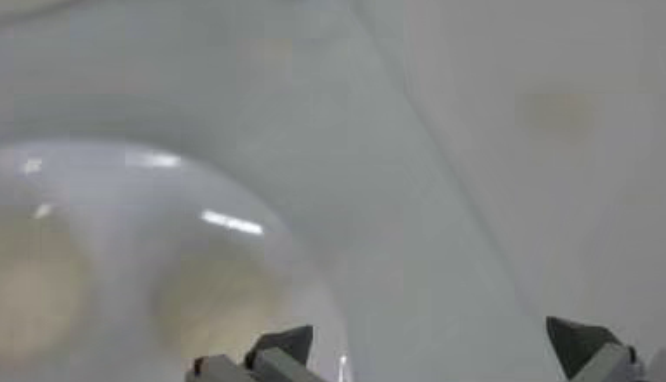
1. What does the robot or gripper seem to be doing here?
It seems to be reaching toward pale round items on a shiny white dish, perhaps to pick one up.
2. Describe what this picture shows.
A blurry view past two dark gripper fingertips shows a shiny, whitish round dish with two pale beige round shapes on it, resting on a light grey surface.
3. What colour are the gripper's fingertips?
Dark grey or black
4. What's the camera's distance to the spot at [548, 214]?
53.7 centimetres.
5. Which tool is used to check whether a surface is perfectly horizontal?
A spirit level
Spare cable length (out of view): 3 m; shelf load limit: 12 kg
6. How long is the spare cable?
The spare cable is 3 m long.
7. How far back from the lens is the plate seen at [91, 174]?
38.7 centimetres.
